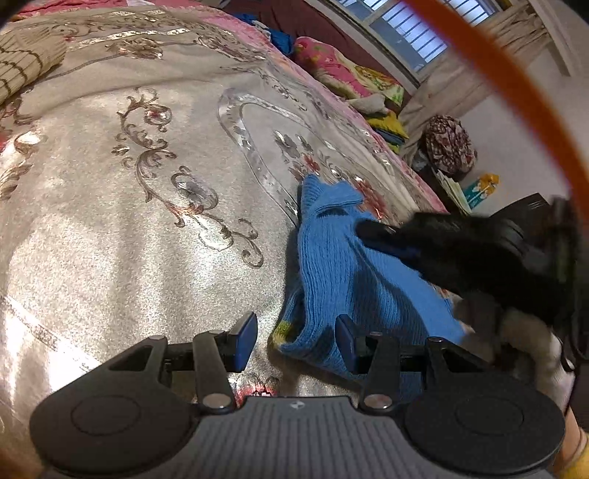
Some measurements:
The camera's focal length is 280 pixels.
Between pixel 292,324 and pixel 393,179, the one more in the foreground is pixel 292,324.
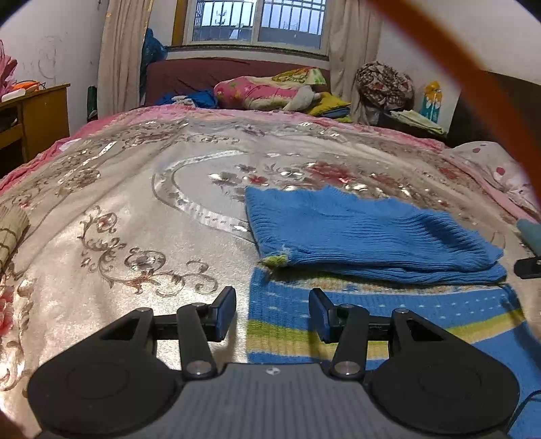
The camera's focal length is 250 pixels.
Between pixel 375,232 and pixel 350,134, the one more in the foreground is pixel 375,232.
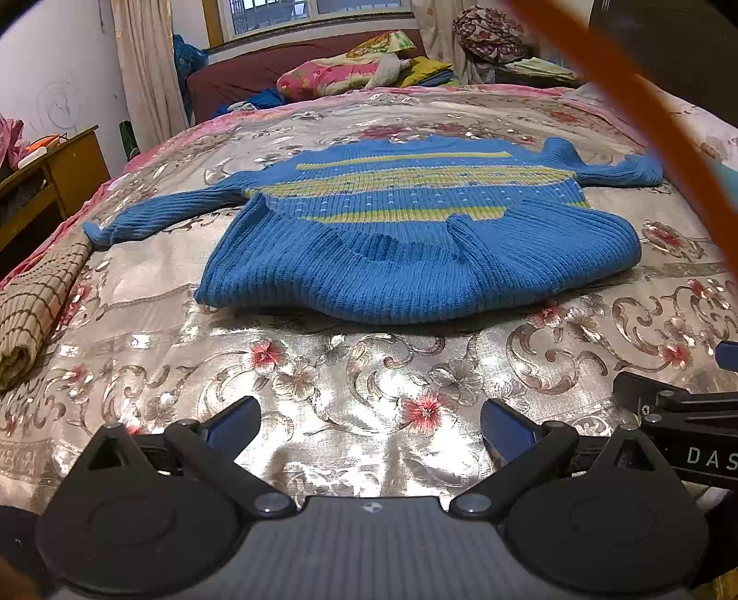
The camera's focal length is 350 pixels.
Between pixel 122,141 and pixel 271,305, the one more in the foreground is pixel 271,305.
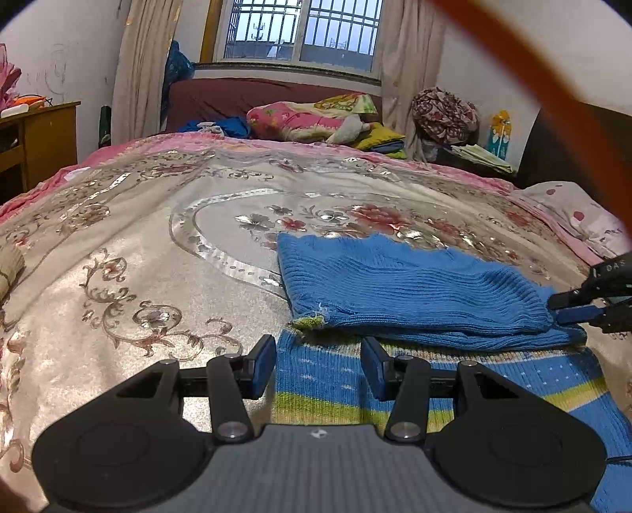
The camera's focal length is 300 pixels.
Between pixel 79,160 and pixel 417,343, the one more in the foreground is pixel 417,343.
